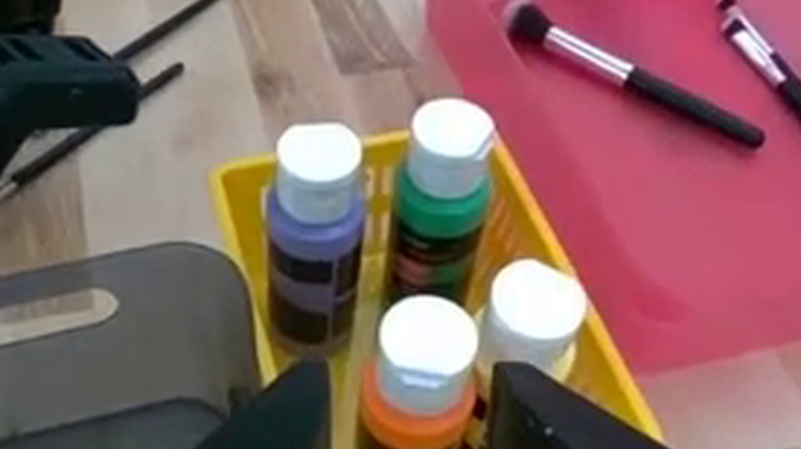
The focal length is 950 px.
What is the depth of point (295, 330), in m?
0.353
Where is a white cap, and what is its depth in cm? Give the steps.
Location: (429, 333)
Opposite edges: (423, 416), (430, 296)
Span in the image = √((430 − 423)² + (416 − 296)²) = 120 px
Actual span ≈ 3.3 cm
Depth = focal length × actual span ÷ span in the image = 950 × 3.3 ÷ 120 = 26.1 cm
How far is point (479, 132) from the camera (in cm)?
30.8
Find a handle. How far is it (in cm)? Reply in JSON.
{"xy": [656, 88], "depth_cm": 45.9}
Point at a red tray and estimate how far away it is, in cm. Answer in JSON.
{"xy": [735, 249], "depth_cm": 41.3}
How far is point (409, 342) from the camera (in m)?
0.257
